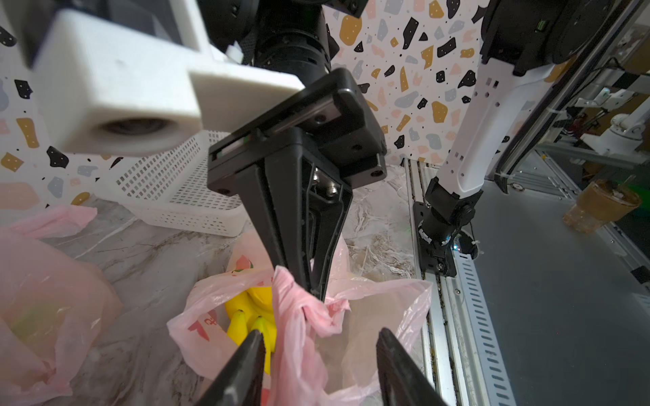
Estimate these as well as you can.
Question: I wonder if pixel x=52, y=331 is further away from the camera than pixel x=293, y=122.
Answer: Yes.

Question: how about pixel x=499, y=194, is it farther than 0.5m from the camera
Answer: Yes.

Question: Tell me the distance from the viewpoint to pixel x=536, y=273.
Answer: Somewhere near 0.499m.

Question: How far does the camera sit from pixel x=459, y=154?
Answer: 0.376m from the camera.

